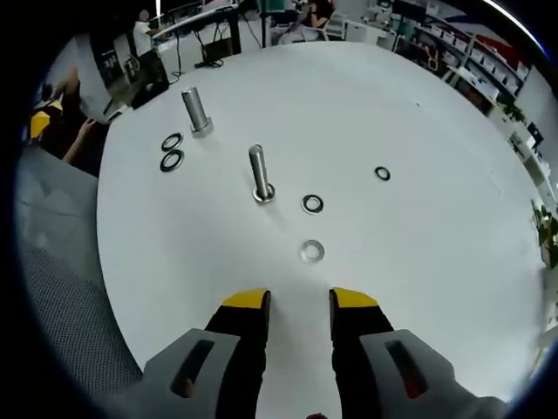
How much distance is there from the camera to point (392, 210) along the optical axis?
0.532 ft

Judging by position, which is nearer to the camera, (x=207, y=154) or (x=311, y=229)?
(x=311, y=229)

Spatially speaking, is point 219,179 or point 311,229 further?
point 219,179

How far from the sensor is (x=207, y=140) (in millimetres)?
203

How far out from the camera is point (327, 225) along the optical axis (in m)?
0.155

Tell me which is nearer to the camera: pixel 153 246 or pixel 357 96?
pixel 153 246

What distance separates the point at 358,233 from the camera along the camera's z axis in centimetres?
15.2

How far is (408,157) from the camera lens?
19.7 cm

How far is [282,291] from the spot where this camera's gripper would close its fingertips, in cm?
2.0

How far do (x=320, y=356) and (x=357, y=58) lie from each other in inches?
25.90

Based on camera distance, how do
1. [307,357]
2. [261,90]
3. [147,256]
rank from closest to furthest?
[307,357], [147,256], [261,90]

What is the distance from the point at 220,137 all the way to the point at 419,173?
0.825 feet

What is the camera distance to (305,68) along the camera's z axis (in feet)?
1.044

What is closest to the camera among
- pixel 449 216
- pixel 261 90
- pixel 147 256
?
pixel 147 256

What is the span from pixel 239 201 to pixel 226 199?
0.013 m

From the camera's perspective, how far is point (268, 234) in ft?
0.493

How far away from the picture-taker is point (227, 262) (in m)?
0.139

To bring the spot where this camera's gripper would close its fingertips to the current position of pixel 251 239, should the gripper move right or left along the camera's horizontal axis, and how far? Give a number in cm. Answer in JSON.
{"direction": "left", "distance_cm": 4.5}

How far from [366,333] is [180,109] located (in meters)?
0.372

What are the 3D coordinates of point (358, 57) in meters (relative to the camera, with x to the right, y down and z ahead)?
(0.210, -0.477, 0.408)

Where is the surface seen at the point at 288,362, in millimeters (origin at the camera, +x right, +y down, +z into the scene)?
(-3, 116, 103)

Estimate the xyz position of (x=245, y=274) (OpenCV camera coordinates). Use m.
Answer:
(-0.037, 0.052, 0.135)

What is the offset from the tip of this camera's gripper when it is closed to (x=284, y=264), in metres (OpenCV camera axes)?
(-0.017, -0.012, 0.012)

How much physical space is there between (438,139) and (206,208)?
360 mm

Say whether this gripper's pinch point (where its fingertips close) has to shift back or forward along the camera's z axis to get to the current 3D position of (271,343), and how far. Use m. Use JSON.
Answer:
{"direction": "back", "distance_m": 0.017}

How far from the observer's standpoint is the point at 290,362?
103 millimetres

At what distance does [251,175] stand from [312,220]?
75mm
